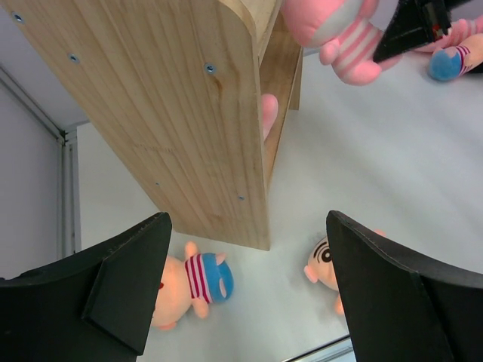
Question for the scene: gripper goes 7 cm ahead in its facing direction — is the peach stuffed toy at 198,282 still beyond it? Yes
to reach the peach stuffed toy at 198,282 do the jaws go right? No
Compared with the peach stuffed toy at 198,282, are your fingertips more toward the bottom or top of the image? Top
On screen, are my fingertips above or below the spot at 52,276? Above
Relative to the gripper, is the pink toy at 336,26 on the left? No
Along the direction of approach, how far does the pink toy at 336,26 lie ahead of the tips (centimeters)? 34.3 cm
